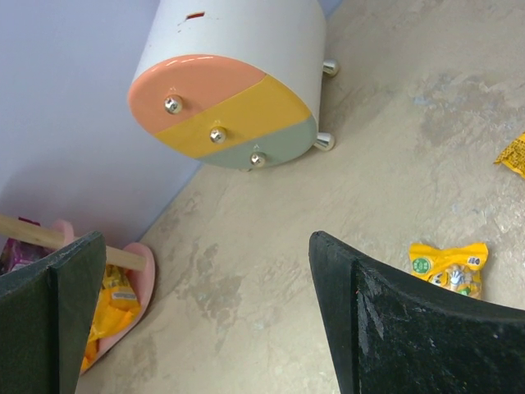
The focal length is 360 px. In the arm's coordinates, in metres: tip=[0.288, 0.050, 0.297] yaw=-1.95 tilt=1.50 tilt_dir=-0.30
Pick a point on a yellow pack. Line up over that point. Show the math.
Yellow pack: pixel (446, 267)
Spot straight below the gripper: (453, 335)
Gap right in the picture: about 0.018 m
Gap up in the picture: about 0.055 m
Picture right, in the arm's axes = (cos(yaw), sin(yaw)) = (cos(-1.95), sin(-1.95)) = (-0.370, -0.929)
Picture up, in the arm's axes = (-sin(yaw), cos(yaw)) = (0.929, -0.370)
Move = gap right * picture right + gap up * picture up = 0.018 * (-0.370, -0.929) + 0.055 * (0.929, -0.370) = (0.044, -0.037) m
New position = tip + move = (0.288, 0.050) + (0.044, -0.037) = (0.332, 0.013) m
Distance to move = sqrt(0.044^2 + (-0.037)^2) = 0.057 m
Lined up to begin with (within 0.02 m)? 0.057 >= 0.02, so no
